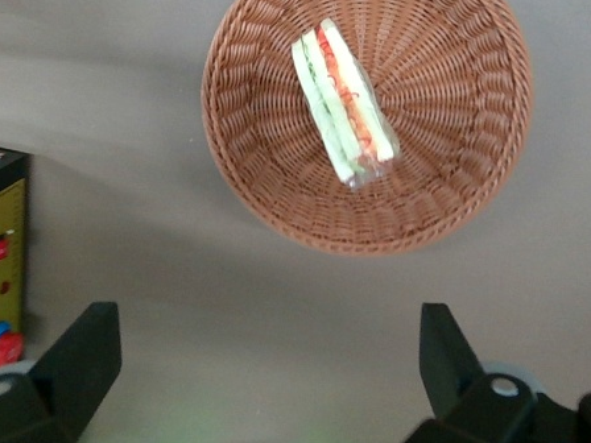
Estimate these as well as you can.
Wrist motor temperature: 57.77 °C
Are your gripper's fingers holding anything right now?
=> No, there is nothing between my gripper's fingers.
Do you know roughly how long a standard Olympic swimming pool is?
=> 50 metres
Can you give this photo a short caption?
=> Wrapped sandwich in a wicker basket
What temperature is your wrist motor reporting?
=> 57.77 °C
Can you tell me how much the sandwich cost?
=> I can't tell its price from a photo.
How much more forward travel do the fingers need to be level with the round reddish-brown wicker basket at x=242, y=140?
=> 34.7 cm
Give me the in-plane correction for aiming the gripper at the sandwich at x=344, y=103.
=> right: 4.0 cm; up: 4.4 cm
